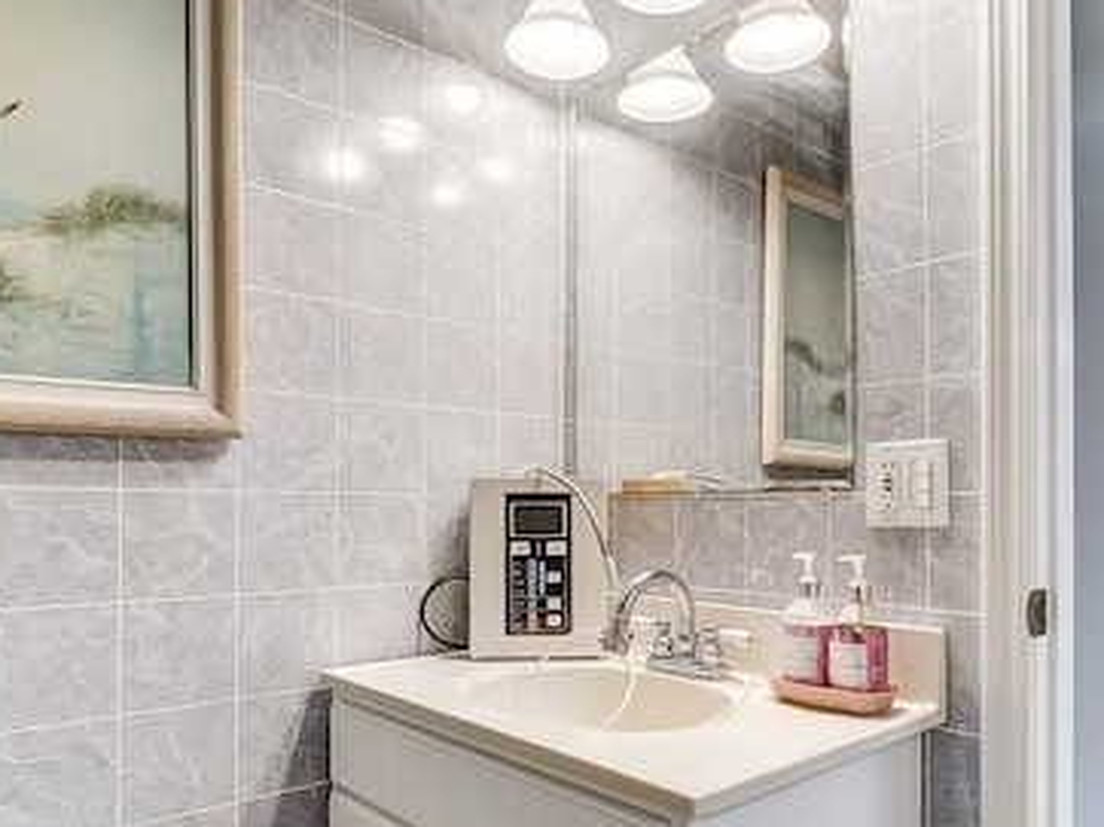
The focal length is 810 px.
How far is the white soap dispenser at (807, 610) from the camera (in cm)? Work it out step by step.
Edges: (807, 551), (802, 684)
True size: about 18.3 cm
Size in the image = sqrt((807 - 802)^2 + (684 - 551)^2) = 133 px
Depth = focal length * true size / size in the image = 810 * 18.3 / 133 = 111.5 cm
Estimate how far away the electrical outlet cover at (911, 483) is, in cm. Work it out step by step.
Edges: (906, 439), (906, 528)
True size: about 12.4 cm
Size in the image = 528 - 439 = 89 px
Depth = focal length * true size / size in the image = 810 * 12.4 / 89 = 112.9 cm
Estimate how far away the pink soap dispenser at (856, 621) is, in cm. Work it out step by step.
Edges: (854, 554), (859, 692)
True size: about 18.1 cm
Size in the image = sqrt((859 - 854)^2 + (692 - 554)^2) = 138 px
Depth = focal length * true size / size in the image = 810 * 18.1 / 138 = 106.2 cm
